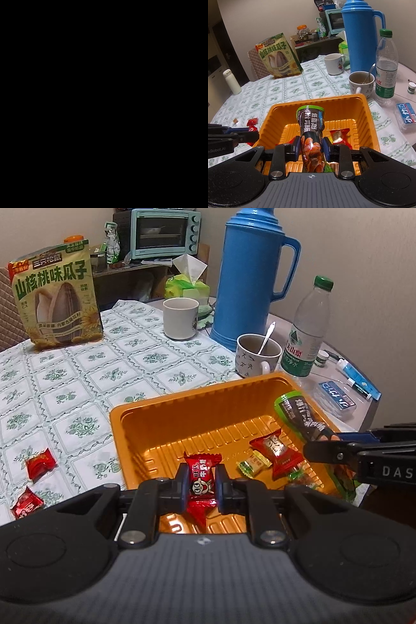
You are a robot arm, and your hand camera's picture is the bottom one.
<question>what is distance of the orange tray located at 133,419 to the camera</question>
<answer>28.8 cm</answer>
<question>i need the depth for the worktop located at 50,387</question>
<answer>38.3 cm</answer>
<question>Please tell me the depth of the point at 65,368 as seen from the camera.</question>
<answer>42.9 cm</answer>
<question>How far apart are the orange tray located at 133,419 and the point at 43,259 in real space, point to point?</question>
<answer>40.3 cm</answer>
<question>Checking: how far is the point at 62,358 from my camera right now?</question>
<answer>44.9 cm</answer>
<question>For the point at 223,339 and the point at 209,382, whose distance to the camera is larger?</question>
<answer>the point at 223,339</answer>
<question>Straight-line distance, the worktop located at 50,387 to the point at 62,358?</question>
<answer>10.0 cm</answer>
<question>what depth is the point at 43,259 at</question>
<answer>31.8 cm</answer>
